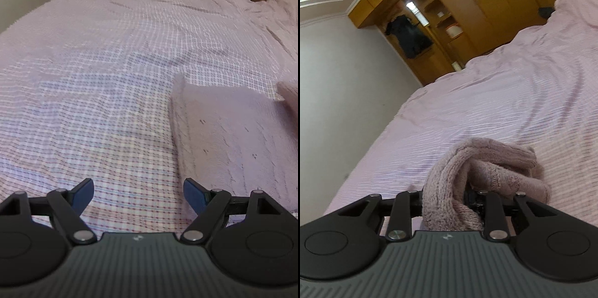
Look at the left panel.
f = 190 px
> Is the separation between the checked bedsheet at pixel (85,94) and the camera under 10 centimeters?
nope
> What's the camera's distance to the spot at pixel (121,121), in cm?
Roughly 26.5 centimeters.
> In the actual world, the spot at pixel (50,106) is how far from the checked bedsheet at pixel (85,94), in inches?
Looks like 2.4 inches.
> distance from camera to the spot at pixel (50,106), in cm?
The camera is 26.4 centimeters from the spot at pixel (50,106).
